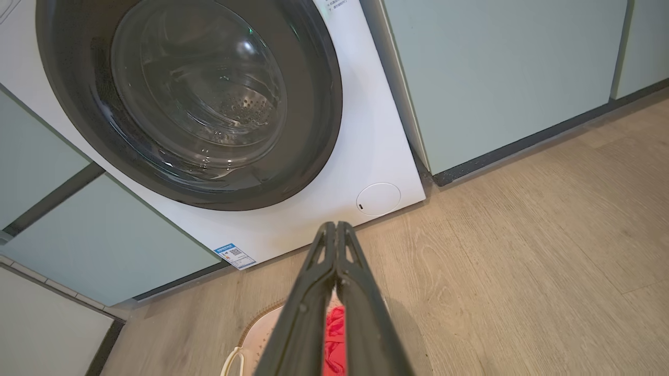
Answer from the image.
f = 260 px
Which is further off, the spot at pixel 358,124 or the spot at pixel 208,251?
the spot at pixel 208,251
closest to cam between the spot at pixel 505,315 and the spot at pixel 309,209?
the spot at pixel 505,315
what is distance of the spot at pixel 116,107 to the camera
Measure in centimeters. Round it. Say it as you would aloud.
forty-six centimetres
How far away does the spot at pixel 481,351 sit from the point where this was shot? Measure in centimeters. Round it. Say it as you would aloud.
forty-two centimetres
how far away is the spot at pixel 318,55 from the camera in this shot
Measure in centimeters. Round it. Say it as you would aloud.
forty-one centimetres
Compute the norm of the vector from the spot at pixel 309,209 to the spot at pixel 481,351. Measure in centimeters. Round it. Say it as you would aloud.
forty-five centimetres
